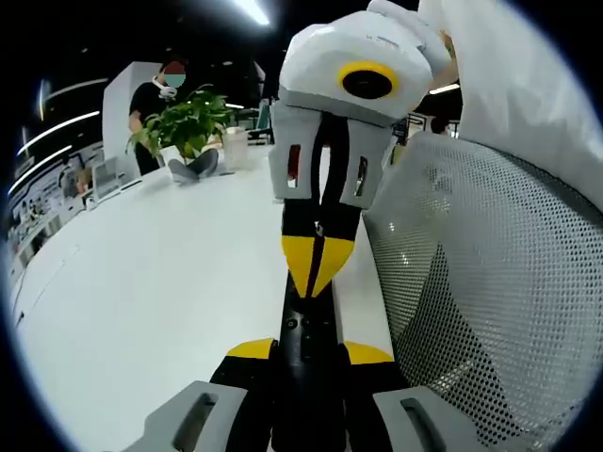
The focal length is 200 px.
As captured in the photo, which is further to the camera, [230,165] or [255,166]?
[255,166]

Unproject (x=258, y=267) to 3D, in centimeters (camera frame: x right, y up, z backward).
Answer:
(-5.5, -2.4, -19.7)

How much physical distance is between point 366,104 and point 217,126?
2.100ft

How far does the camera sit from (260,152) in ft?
3.309

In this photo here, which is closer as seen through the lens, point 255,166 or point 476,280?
point 476,280

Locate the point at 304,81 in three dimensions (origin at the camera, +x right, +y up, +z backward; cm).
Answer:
(-0.4, 7.5, -7.0)

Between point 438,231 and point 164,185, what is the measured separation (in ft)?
2.381

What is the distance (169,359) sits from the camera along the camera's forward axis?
0.100m

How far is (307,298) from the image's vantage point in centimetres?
13.6

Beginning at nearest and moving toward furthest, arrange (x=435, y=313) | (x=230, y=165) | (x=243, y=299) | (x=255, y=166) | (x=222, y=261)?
(x=435, y=313) < (x=243, y=299) < (x=222, y=261) < (x=230, y=165) < (x=255, y=166)

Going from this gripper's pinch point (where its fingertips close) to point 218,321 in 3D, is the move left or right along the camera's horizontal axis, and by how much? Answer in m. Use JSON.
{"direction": "left", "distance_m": 0.073}

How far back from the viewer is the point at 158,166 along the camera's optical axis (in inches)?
39.44

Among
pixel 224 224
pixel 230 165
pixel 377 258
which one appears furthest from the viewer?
pixel 230 165

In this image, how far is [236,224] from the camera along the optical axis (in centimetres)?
27.5

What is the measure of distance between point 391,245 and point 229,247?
0.630 ft

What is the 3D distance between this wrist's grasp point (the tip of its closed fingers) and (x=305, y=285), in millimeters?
24

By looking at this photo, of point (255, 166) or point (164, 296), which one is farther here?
point (255, 166)

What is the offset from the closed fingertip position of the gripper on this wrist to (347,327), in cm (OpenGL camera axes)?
(2.9, -1.3, -1.7)

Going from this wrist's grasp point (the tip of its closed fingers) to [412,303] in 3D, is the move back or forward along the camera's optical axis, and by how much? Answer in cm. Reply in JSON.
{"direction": "forward", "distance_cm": 3.4}

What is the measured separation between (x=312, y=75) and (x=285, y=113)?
0.034 meters

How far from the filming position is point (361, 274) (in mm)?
192

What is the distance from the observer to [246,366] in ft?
0.240

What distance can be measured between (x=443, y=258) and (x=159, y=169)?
4.329ft

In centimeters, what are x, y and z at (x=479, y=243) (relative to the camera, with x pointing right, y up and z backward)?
(13.4, 0.0, -11.9)

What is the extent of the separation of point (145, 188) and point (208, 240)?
1.887 ft

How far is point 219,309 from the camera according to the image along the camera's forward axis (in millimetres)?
148

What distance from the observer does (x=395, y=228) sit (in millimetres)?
226
